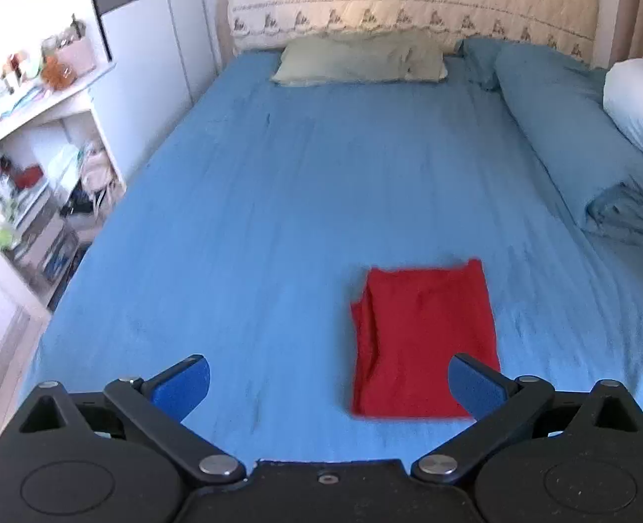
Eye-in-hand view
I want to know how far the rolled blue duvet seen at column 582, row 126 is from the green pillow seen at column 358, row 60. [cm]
Just about 84.3 cm.
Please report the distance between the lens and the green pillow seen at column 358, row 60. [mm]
That's 1244 mm.
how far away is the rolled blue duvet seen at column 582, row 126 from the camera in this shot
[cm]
I'd estimate 71.8 cm.
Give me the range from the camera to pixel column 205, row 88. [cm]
165.6 cm.
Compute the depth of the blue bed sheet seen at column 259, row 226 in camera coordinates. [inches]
It's 30.4 in away.
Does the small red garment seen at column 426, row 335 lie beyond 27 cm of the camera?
yep
